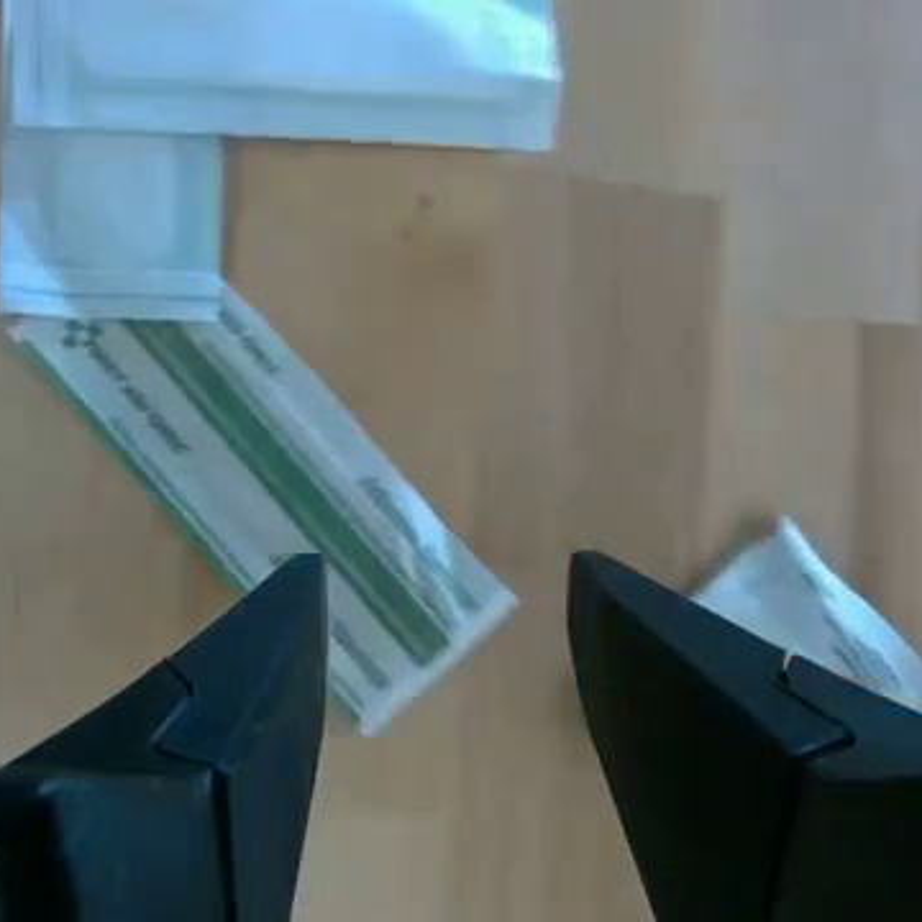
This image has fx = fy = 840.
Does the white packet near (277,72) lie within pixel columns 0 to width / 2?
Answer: yes
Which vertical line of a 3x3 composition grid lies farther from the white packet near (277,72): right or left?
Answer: right
